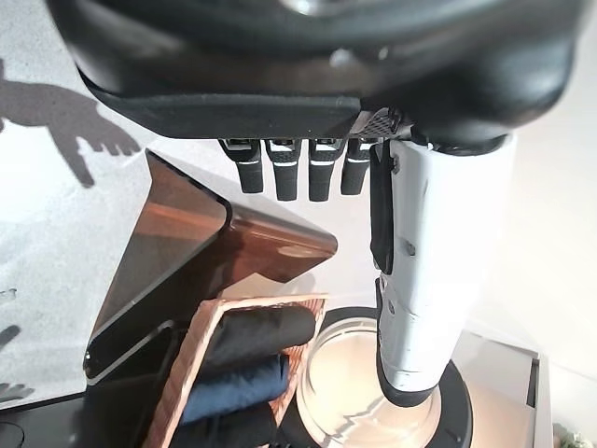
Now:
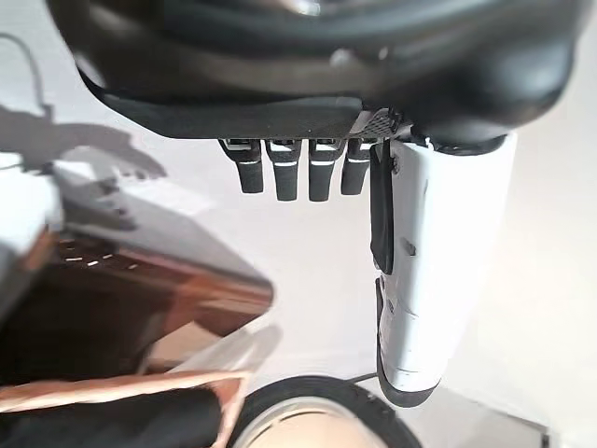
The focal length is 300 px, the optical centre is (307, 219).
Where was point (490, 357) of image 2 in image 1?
[491, 297]
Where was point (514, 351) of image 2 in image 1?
[514, 291]
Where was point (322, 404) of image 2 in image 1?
[370, 322]
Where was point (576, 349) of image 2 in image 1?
[569, 288]
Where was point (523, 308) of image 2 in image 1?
[526, 254]
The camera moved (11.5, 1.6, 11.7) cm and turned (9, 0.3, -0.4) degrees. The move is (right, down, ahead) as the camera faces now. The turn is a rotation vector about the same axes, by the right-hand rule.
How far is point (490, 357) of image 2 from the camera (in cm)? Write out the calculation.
In image 1: (491, 297)
Lens distortion: small
Corrected for the turn = (491, 297) rotated by (-9, -0.3, 0.4) degrees = (498, 351)
Parallax in x = 498 - 490 = 8 px, too small to triangulate
Depth by eye ≈ 148.6 cm
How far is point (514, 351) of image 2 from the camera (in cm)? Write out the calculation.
In image 1: (514, 291)
Lens distortion: small
Corrected for the turn = (514, 291) rotated by (-9, -0.3, 0.4) degrees = (522, 344)
Parallax in x = 522 - 514 = 8 px, too small to triangulate
Depth by eye ≈ 139.8 cm
